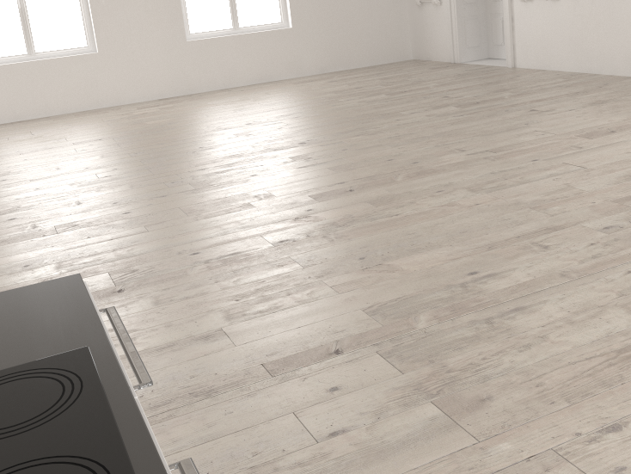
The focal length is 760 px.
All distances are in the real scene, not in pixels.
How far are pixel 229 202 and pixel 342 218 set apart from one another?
1.04 meters

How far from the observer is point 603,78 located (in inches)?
352

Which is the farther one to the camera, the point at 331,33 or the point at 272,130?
the point at 331,33

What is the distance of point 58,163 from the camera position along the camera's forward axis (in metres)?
7.61

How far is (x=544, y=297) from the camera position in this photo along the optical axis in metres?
3.36

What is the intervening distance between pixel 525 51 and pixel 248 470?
365 inches

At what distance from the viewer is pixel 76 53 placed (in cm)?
1123

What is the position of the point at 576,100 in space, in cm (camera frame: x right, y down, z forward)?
(273, -143, 779)

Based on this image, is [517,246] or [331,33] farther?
[331,33]

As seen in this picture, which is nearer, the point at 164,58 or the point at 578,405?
the point at 578,405

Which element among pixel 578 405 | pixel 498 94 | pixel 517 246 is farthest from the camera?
pixel 498 94

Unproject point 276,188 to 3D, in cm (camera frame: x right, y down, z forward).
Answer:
(-29, -36, 568)

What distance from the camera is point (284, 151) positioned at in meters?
6.93

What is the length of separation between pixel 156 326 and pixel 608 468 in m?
2.07

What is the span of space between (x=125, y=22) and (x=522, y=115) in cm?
657

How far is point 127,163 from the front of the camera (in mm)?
7187

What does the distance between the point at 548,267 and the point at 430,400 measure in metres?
1.30

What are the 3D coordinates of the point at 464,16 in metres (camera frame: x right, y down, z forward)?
(2.39, -3.52, 11.85)

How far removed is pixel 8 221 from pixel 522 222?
368cm

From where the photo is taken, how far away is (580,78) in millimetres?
9132

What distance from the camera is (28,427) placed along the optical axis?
3.48ft

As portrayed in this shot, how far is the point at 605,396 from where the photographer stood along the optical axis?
8.46 ft

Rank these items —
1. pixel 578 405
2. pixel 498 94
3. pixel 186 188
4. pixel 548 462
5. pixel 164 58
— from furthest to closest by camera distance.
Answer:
pixel 164 58, pixel 498 94, pixel 186 188, pixel 578 405, pixel 548 462
